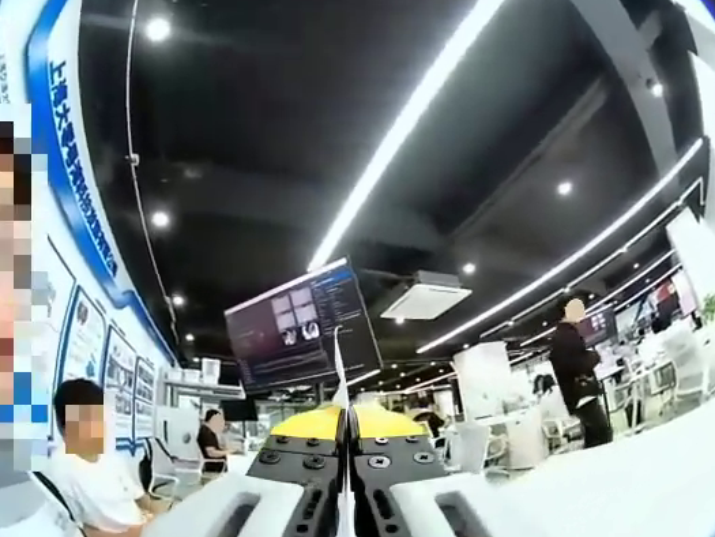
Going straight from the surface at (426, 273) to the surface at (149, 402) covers 4.2m.
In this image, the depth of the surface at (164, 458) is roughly 1.8m.
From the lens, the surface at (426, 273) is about 3.4m away.
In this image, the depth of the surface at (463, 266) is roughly 3.5m.
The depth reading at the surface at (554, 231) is 3.1m.
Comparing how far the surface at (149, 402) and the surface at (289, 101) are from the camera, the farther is the surface at (149, 402).
